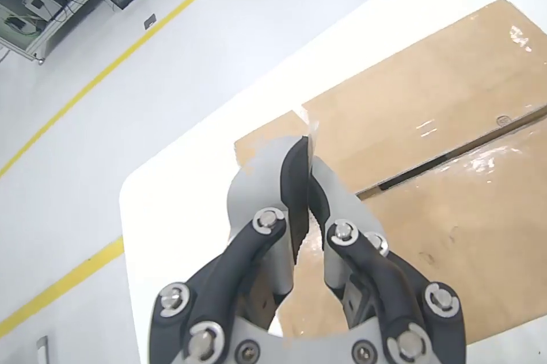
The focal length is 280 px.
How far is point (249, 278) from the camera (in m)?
0.08
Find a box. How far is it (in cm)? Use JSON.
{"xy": [470, 177], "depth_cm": 21.4}
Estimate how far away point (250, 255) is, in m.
0.08
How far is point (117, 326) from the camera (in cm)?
123.6
